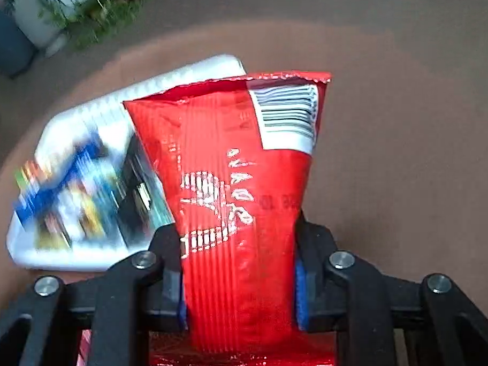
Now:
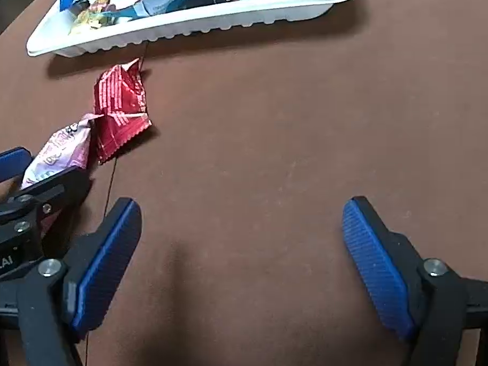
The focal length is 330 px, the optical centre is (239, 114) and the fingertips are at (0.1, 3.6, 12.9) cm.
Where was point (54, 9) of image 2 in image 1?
[16, 217]
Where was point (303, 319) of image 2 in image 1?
out of view
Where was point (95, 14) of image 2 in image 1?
[51, 228]
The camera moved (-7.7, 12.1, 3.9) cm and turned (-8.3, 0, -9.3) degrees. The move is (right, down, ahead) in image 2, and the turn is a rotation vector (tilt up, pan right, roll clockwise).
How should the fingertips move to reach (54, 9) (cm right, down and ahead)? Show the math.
In image 1: (16, 217)
Lens distortion: too large to triangulate
Depth by eye: about 27.1 cm
Right of the camera: about -18.0 cm
Down from the camera: about -10.2 cm
Offset = (right, down, depth) - fingertips = (-18.0, -10.2, 27.1) - (0.1, 3.6, 12.9) = (-18.1, -13.8, 14.2) cm
Between the fingers? no
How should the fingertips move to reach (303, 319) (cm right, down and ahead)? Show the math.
In image 1: out of view, so can't triangulate
Depth by eye: about 11.1 cm
Right of the camera: about 2.5 cm
Down from the camera: about 8.1 cm
Offset = (right, down, depth) - fingertips = (2.5, 8.1, 11.1) - (0.1, 3.6, 12.9) = (2.4, 4.5, -1.8) cm
Between the fingers? no
